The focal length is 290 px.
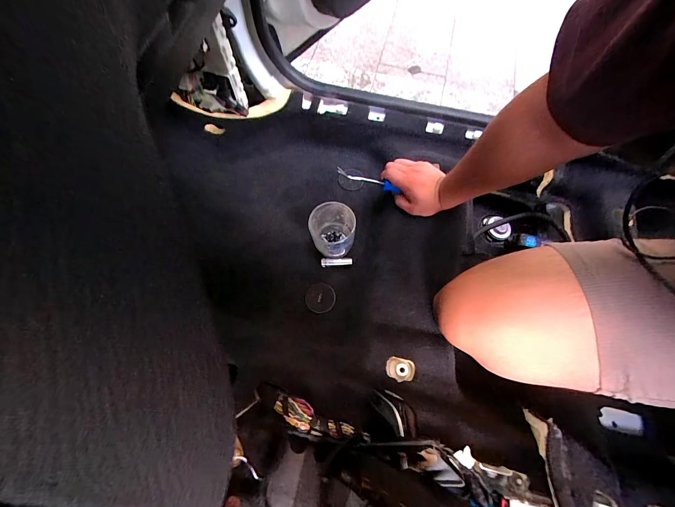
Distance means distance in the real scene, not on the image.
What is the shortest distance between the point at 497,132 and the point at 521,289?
0.727 feet

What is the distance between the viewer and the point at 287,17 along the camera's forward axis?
754mm

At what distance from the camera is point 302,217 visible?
0.679 meters

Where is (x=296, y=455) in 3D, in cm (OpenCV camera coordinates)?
(-5.5, 27.2, 38.7)

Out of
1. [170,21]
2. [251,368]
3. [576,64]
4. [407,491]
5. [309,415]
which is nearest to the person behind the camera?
[576,64]

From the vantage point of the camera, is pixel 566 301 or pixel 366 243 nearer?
pixel 566 301

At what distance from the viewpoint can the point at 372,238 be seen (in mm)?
620

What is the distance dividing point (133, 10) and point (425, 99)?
1095mm

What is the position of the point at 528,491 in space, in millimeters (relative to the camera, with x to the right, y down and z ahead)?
(262, 326, 395)

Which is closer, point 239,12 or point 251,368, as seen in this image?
point 251,368

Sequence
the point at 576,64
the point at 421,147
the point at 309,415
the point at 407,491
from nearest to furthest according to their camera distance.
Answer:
1. the point at 576,64
2. the point at 407,491
3. the point at 309,415
4. the point at 421,147

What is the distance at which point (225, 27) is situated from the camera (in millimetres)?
531

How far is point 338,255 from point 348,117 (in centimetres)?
34.1

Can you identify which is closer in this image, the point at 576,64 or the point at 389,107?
the point at 576,64

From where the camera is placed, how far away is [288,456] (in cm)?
39.0

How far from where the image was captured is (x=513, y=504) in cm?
36.6

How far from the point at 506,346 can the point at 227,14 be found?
72.6 cm

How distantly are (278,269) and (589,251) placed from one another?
52.7 cm

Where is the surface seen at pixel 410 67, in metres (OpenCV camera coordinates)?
(0.336, -0.858, 1.329)

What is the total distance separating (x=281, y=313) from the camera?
0.563 m

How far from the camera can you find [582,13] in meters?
0.281

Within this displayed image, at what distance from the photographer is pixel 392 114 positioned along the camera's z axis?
684 millimetres

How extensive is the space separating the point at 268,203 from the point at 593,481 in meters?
0.755
